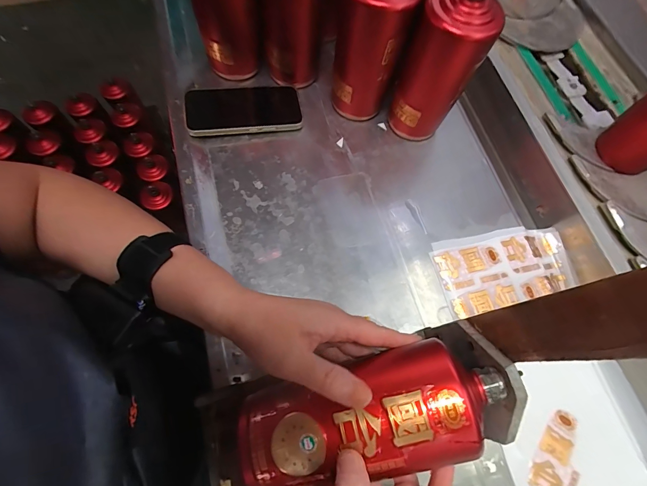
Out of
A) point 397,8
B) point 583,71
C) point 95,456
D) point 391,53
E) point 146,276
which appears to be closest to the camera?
point 95,456

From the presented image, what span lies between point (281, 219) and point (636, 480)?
476 mm

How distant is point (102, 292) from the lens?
27.7 centimetres

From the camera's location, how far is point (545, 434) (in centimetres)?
35.1

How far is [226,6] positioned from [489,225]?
531 millimetres

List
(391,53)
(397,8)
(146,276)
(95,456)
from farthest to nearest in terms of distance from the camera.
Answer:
(391,53), (397,8), (146,276), (95,456)

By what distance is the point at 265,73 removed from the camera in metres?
0.492

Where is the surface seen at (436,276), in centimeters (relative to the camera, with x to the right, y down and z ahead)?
(13.8, 4.1, 40.3)

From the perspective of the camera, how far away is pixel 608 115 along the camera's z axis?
0.494 metres

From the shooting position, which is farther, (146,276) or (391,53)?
(391,53)

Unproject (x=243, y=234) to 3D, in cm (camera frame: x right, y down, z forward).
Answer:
(-9.7, -1.0, 40.0)

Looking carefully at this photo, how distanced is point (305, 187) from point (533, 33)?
476 mm

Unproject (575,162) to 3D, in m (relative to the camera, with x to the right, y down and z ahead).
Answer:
(0.342, -0.109, 0.447)

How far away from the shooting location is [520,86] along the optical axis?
1.593 feet

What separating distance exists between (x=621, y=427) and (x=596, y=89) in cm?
47.4

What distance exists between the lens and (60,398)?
0.701ft

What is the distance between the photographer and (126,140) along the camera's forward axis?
83.7cm

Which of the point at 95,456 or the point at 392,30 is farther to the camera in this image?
the point at 392,30

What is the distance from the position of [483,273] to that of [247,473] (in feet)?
1.093

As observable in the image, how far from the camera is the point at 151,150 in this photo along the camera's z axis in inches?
35.34

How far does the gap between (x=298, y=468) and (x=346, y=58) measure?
1.402ft

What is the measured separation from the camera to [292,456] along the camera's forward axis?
22.5 cm

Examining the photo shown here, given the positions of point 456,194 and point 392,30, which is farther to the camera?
point 456,194
